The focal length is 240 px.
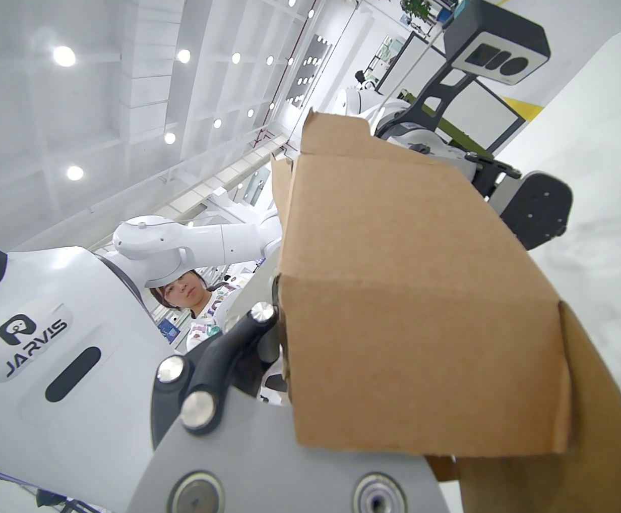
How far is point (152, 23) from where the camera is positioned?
2880mm

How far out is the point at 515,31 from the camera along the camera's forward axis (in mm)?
131

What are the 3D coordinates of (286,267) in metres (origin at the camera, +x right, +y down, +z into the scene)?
(-0.007, 0.002, 0.067)

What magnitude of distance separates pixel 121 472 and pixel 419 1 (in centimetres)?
394.4

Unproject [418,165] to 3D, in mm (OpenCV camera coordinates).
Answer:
(51, -43, 109)

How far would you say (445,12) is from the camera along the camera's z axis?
2.127 meters

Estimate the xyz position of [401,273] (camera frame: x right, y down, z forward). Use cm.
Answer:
(2.6, 0.4, 6.9)

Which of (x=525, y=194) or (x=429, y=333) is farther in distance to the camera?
(x=525, y=194)

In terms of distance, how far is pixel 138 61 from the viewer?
3.056 m

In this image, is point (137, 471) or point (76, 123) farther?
point (76, 123)

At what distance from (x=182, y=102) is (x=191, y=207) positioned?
1.932 meters

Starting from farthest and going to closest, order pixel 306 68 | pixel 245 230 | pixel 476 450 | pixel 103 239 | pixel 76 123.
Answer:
pixel 306 68 → pixel 103 239 → pixel 76 123 → pixel 245 230 → pixel 476 450

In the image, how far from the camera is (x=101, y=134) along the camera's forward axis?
10.858 feet

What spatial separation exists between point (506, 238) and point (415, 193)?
0.036 meters

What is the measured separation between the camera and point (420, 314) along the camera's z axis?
6.3 cm

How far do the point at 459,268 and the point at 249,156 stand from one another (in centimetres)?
630.2

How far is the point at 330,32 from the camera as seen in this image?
4.180 m

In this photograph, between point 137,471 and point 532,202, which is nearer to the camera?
point 532,202

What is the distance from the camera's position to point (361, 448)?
55 mm

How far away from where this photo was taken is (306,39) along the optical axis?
449.5 centimetres

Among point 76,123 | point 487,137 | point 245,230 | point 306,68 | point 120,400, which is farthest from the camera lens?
point 306,68

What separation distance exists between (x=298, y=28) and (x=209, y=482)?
6.545 m

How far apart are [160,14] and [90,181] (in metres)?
2.709
